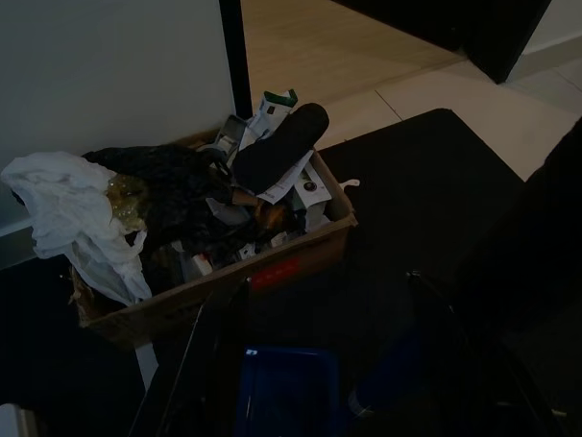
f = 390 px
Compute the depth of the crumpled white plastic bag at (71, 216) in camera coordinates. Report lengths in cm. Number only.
55.0

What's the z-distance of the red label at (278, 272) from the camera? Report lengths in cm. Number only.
67.0

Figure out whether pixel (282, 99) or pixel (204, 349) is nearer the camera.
pixel (204, 349)

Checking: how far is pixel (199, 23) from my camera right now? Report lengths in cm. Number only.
56.4

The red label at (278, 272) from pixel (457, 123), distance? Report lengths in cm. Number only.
67.4

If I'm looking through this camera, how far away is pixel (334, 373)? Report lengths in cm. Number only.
56.3

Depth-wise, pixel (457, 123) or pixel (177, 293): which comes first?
pixel (177, 293)

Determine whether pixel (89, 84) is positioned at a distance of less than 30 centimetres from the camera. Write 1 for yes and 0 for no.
0

